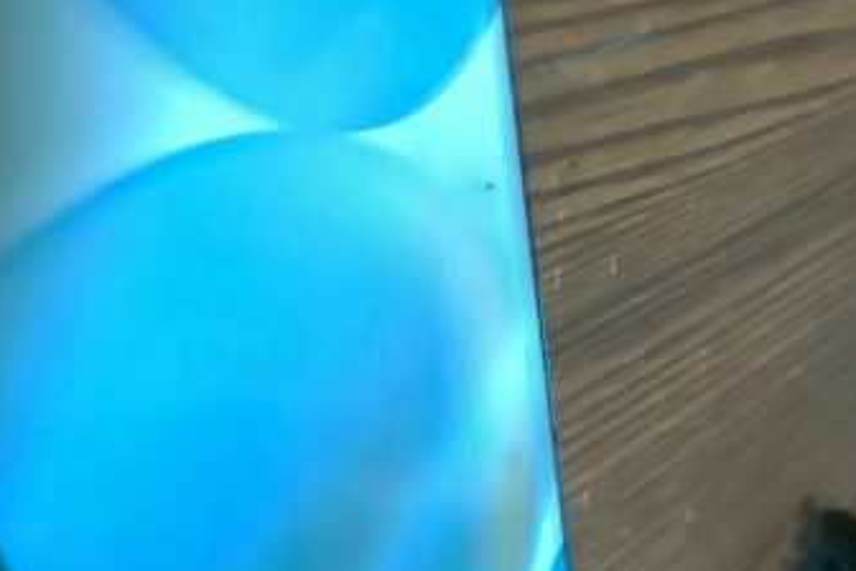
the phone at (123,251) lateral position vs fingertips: Left 0.034 m.
